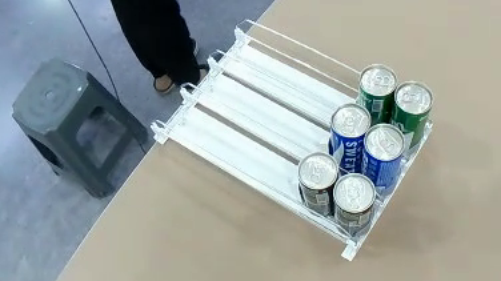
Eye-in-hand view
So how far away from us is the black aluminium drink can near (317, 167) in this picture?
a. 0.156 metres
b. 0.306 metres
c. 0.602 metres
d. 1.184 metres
c. 0.602 metres
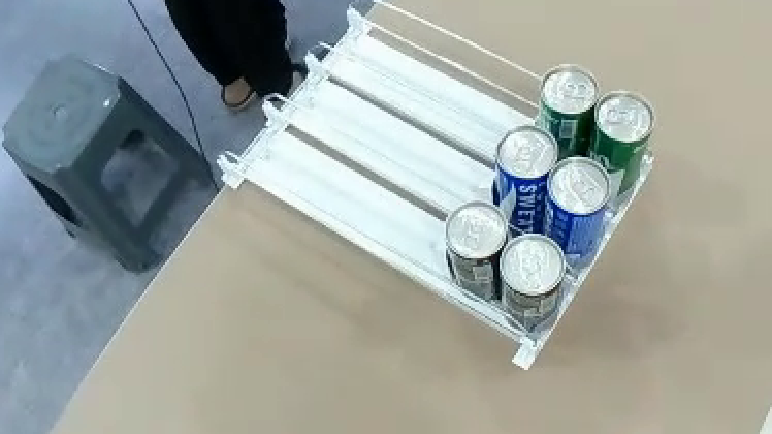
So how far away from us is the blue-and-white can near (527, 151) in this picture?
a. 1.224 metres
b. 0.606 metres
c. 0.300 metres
b. 0.606 metres
